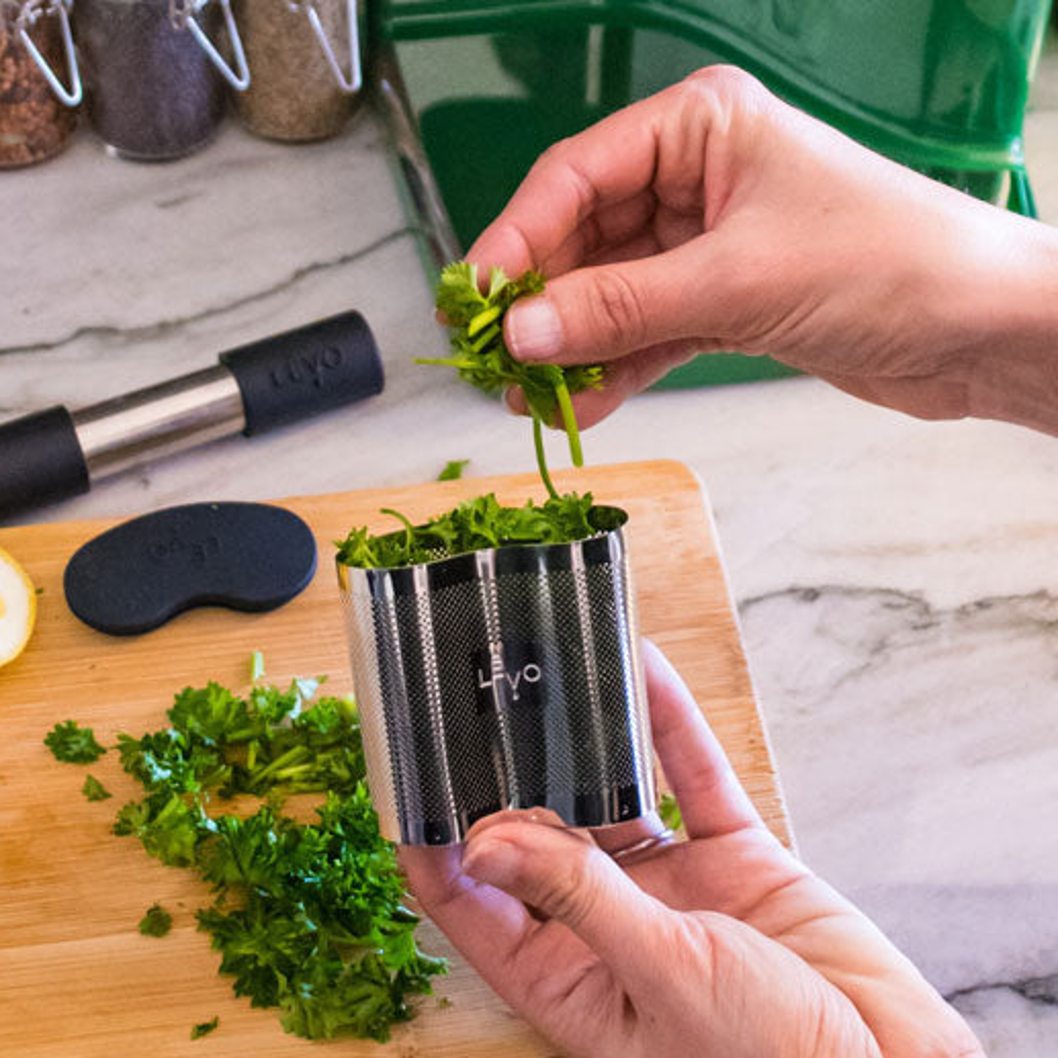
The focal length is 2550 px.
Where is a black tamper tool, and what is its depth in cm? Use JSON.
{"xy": [150, 422], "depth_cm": 79.3}
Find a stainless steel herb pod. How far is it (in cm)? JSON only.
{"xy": [502, 688], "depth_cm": 62.7}
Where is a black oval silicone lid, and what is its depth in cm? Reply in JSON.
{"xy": [189, 565], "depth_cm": 75.0}
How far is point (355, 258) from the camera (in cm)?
87.5
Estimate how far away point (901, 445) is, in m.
0.838
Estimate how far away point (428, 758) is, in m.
0.630
